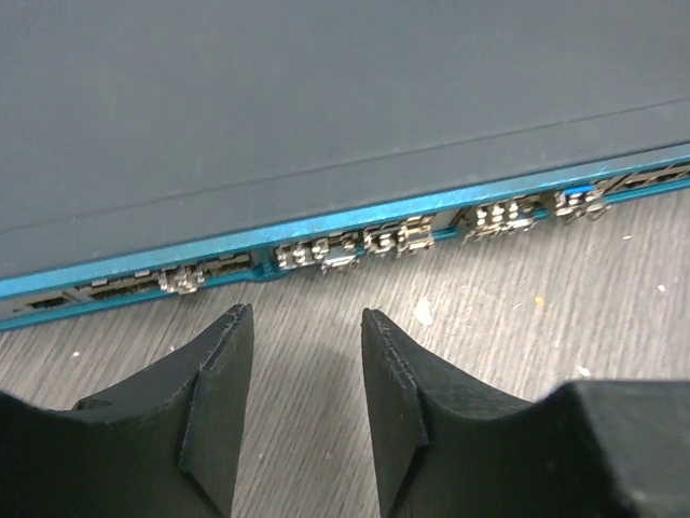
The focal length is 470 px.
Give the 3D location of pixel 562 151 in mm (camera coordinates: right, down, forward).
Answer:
(72, -36, 160)

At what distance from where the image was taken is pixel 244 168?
0.489 ft

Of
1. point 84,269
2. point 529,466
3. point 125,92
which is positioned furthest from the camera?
point 125,92

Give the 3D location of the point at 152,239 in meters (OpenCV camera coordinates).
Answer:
(-0.059, -0.006, 0.138)

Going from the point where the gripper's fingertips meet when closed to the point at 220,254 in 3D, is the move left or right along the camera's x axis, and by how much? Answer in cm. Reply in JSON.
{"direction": "left", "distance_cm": 2.6}

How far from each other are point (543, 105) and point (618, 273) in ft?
0.254

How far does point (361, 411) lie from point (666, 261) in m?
0.139

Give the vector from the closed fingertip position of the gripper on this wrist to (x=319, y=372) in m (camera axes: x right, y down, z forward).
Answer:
(0.003, 0.023, 0.022)

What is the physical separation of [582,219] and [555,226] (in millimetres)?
12

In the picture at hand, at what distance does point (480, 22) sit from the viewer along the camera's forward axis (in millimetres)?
178

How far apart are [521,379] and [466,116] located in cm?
9.7

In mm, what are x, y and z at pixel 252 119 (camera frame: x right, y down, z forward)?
(-31, -47, 156)

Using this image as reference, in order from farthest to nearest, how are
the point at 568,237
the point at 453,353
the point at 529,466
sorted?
the point at 568,237
the point at 453,353
the point at 529,466

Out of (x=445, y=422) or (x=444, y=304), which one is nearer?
(x=445, y=422)

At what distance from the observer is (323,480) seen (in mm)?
159

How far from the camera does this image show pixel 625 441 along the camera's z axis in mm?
33

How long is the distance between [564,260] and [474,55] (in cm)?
8.8

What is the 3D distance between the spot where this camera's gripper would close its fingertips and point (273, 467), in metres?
0.056

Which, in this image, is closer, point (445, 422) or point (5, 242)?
point (445, 422)

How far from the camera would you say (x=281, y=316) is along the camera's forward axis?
177 mm

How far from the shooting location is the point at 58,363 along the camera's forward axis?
0.164 m

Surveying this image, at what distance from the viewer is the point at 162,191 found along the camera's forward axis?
144 mm

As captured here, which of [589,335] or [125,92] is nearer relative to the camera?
[125,92]

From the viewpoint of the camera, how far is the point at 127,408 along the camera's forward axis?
66 millimetres

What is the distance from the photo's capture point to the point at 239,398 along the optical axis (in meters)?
0.115

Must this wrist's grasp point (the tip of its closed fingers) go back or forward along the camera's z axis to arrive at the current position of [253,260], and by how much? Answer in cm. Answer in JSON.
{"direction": "forward", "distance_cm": 2.0}

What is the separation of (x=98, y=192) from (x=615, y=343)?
193 millimetres
